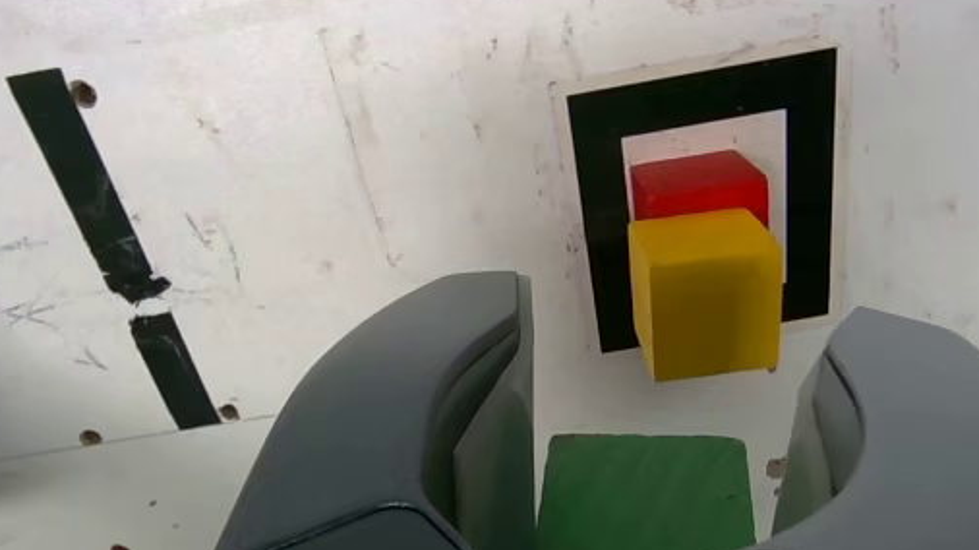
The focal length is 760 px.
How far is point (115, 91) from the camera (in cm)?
26.8
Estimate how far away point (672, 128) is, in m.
0.278
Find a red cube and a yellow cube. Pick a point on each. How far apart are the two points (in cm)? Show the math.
Red cube: pixel (712, 181), depth ≈ 25.5 cm
Yellow cube: pixel (709, 270), depth ≈ 22.4 cm
Offset in the image plane ≈ 3.6 cm
Depth offset = 25.5 − 22.4 = 3.1 cm
Straight-line distance = √(offset in the image plane² + depth offset²) = √(3.6² + 3.1²) = 4.8 cm
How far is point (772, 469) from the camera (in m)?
0.352
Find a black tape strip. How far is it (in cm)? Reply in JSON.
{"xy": [51, 113], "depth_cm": 27.1}
